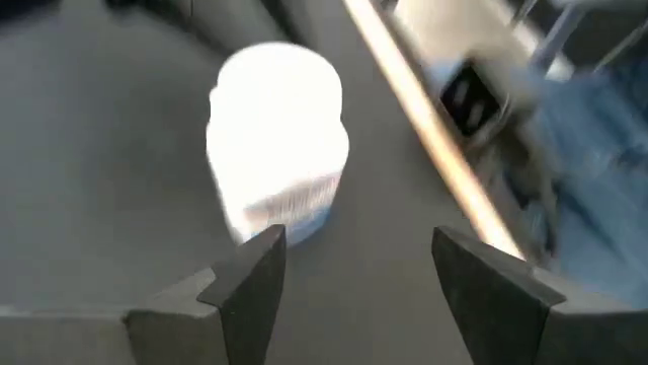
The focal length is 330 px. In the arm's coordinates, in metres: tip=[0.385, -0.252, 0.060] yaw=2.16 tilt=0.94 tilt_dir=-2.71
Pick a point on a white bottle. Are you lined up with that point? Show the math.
White bottle: pixel (277, 140)
Spot straight below the gripper: (320, 293)
Error right in the picture ~ -0.030 m
Error up in the picture ~ 0.029 m
Picture right, in the arm's axes = (cos(yaw), sin(yaw)) = (cos(2.16), sin(2.16)) = (-0.556, 0.831)
Picture up, in the arm's axes = (-sin(yaw), cos(yaw)) = (-0.831, -0.556)
Move = error right * picture right + error up * picture up = -0.030 * (-0.556, 0.831) + 0.029 * (-0.831, -0.556) = (-0.007, -0.041) m
New position = tip + move = (0.385, -0.252) + (-0.007, -0.041) = (0.378, -0.293) m
Length of the move = sqrt((-0.007)**2 + (-0.041)**2) = 0.042 m
Lined up (within 0.02 m)? 0.042 >= 0.02, so no
